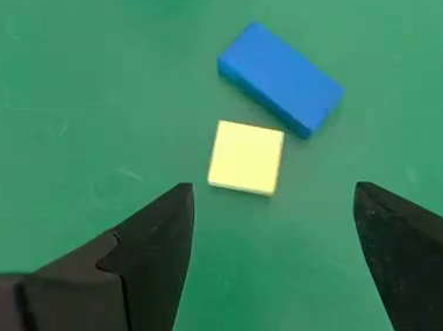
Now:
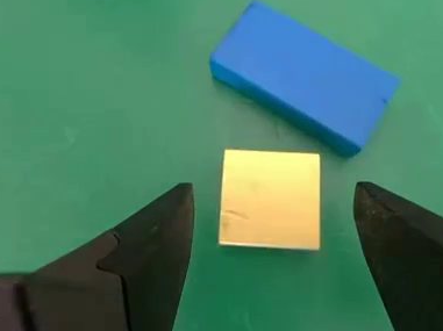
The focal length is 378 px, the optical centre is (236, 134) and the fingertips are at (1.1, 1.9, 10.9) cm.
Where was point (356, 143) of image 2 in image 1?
[309, 128]
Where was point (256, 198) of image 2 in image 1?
[237, 156]
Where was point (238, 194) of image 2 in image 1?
[225, 152]
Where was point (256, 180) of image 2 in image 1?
[238, 144]
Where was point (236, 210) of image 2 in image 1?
[222, 163]
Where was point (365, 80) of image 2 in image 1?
[321, 87]
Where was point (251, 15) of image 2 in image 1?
[252, 33]
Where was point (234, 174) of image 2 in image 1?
[223, 136]
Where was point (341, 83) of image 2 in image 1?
[304, 86]
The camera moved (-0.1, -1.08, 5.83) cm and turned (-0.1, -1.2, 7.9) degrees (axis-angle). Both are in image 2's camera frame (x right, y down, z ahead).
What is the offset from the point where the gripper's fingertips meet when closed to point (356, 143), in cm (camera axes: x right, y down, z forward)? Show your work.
Same point in image 1: (309, 128)
Lens distortion: small
With the camera's turn undone = (309, 128) rotated by (0.1, 1.2, -7.9) degrees = (316, 117)
Shift in x = 316 - 356 = -40 px
Pixels from centre = 316 - 236 = 80 px
Depth = (focal length × move right - pixels from centre × move ahead) / shift = (378 × (-0.1) - 80 × 5.83) / (-40) = (-37.8 - 466.4) / (-40) = -504.2 / (-40) = 12.6 cm
Right of the camera = (x - centre x) × depth / focal length = (356 - 236) × 12.6 / 378 = 4.0 cm
Down from the camera = (y - centre y) × depth / focal length = (143 - 134) × 12.6 / 378 = 0.3 cm
Offset = (right, down, depth) - fingertips = (4.0, 0.3, 12.6) - (1.1, 1.9, 10.9) = (2.9, -1.6, 1.7) cm
Between the fingers? no
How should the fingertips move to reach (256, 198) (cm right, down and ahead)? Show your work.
Same point in image 1: (237, 156)
Lens distortion: small
With the camera's turn undone = (237, 156) rotated by (0.1, 1.2, -7.9) degrees = (248, 154)
Shift in y = 154 - 198 = -44 px
Pixels from centre = 154 - 134 = 20 px
Depth = (focal length × move down - pixels from centre × move ahead) / shift = (378 × (-1.08) - 20 × 5.83) / (-44) = (-408.24 - 116.6) / (-44) = -524.84 / (-44) = 11.9 cm
Right of the camera = (x - centre x) × depth / focal length = (256 - 236) × 11.9 / 378 = 0.6 cm
Down from the camera = (y - centre y) × depth / focal length = (198 - 134) × 11.9 / 378 = 2.0 cm
Offset = (right, down, depth) - fingertips = (0.6, 2.0, 11.9) - (1.1, 1.9, 10.9) = (-0.5, 0.1, 1.0) cm
Between the fingers? maybe
